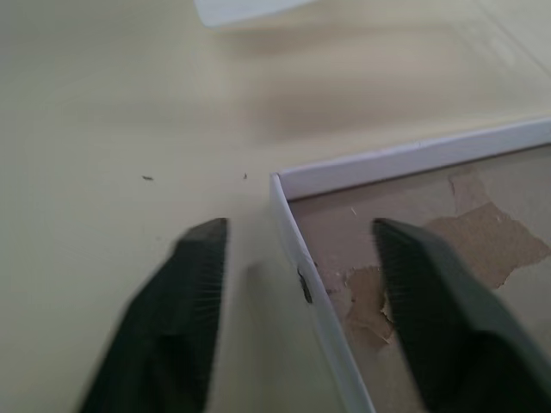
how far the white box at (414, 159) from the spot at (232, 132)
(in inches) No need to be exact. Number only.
3

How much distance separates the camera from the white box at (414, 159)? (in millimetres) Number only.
139

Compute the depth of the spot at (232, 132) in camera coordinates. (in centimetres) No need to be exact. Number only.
15

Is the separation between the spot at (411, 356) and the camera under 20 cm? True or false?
True

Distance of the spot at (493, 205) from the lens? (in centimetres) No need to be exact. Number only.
15

